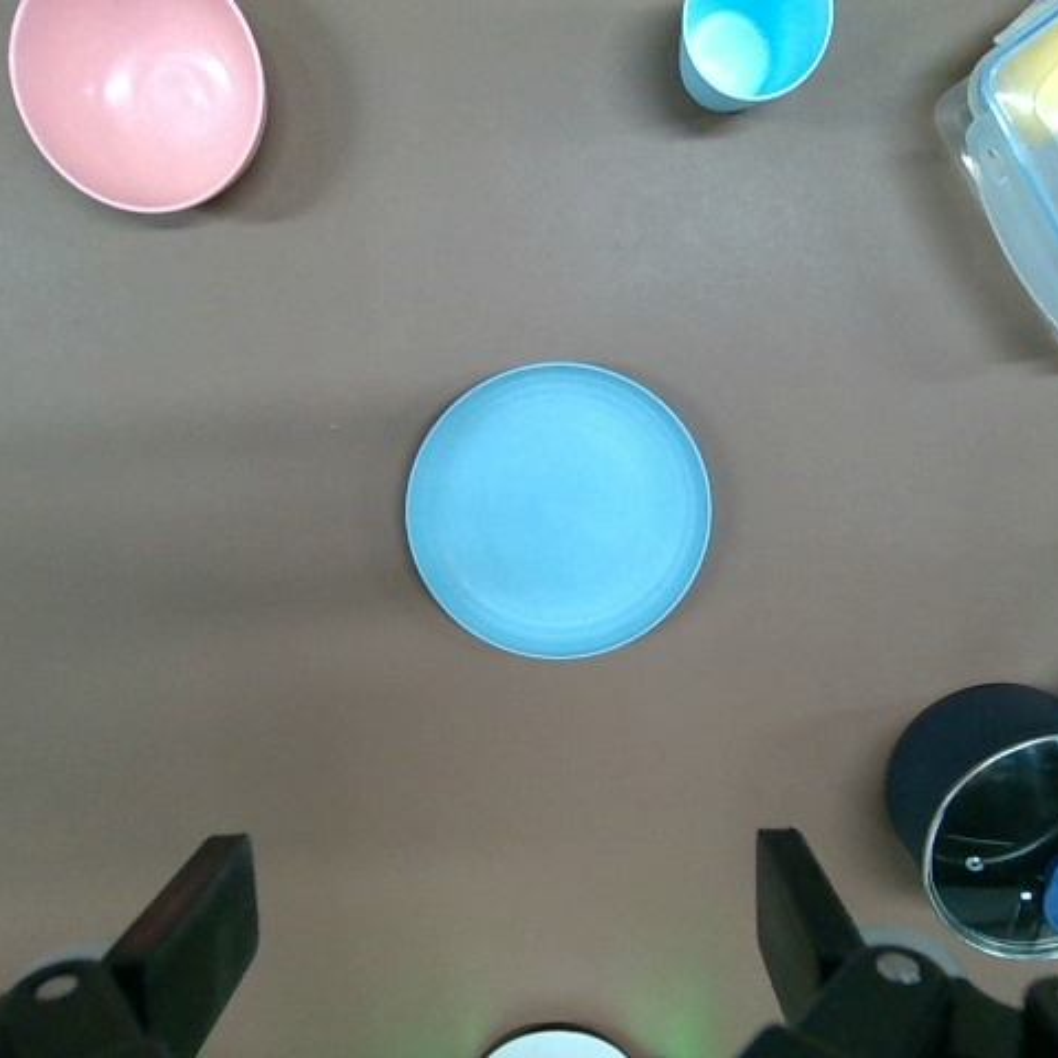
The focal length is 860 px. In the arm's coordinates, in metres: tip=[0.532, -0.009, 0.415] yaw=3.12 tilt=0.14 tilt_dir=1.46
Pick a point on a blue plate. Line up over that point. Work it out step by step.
Blue plate: pixel (556, 486)
Where the gripper would land: (550, 459)
Gap right in the image ≈ 0.004 m
Gap up in the image ≈ -0.018 m
Image right, in the arm's axes = (cos(yaw), sin(yaw)) = (cos(3.12), sin(3.12)) = (-1.000, 0.022)
Image up, in the arm's axes = (-sin(yaw), cos(yaw)) = (-0.022, -1.000)
Move = gap right * image right + gap up * image up = 0.004 * (-1.000, 0.022) + (-0.018) * (-0.022, -1.000) = (-0.004, 0.018) m
Target = tip + move = (0.532, -0.009) + (-0.004, 0.018) = (0.528, 0.009) m
Distance to move = sqrt((-0.004)^2 + 0.018^2) = 0.018 m
Lined up already (within 0.02 m)? 0.018 < 0.02, so yes
